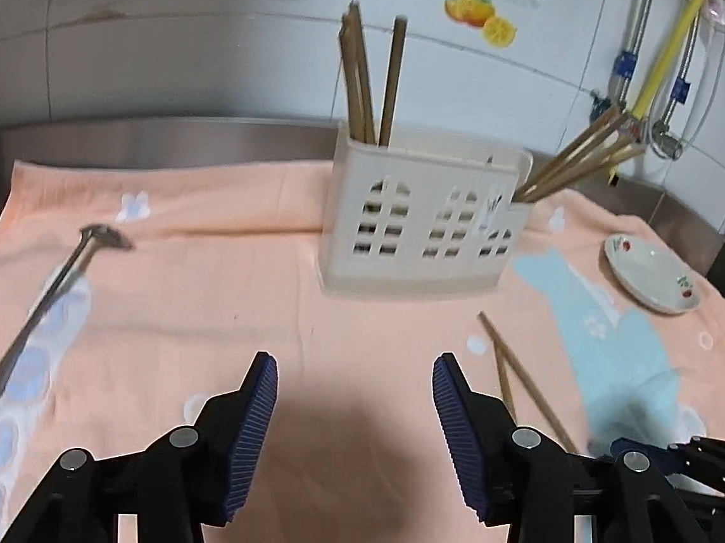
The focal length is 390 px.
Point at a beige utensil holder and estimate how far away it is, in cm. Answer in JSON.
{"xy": [419, 216], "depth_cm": 31.1}
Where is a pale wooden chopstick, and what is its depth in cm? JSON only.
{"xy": [352, 10], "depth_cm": 20.0}
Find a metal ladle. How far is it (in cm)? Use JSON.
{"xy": [99, 235], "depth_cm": 29.9}
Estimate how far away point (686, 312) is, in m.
0.416
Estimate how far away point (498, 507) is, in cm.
6.2
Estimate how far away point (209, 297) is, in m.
0.313
